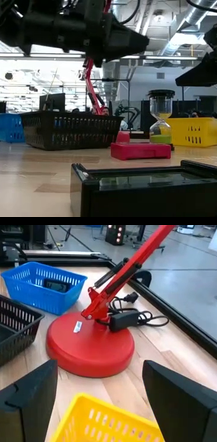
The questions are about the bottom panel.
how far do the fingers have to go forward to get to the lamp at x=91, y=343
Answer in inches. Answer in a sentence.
In the pointing direction, the distance still to close between the jaws and the lamp at x=91, y=343 is 7.3in.
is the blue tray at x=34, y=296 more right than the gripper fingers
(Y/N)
N
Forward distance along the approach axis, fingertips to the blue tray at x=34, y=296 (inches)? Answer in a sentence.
Projected onto the approach axis, the distance from the fingertips to the blue tray at x=34, y=296 comes to 11.8in.
